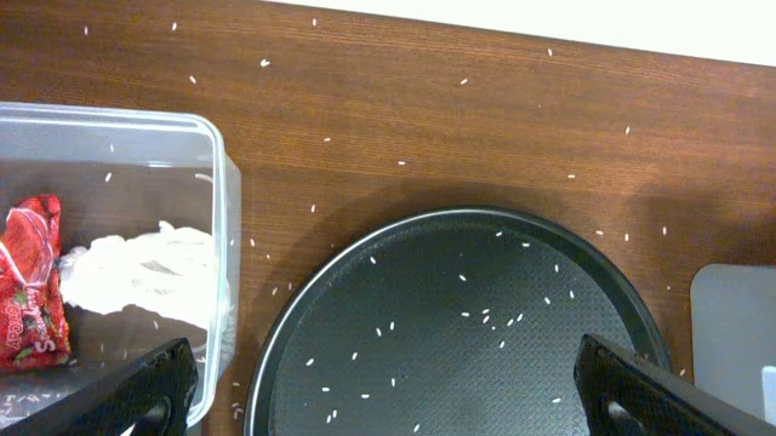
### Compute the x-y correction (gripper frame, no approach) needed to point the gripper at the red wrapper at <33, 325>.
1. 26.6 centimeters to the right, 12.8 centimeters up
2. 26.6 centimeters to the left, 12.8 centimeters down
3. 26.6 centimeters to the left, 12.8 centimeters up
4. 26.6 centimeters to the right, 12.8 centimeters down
2

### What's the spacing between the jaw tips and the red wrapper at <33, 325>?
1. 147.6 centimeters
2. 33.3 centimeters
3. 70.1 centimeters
2

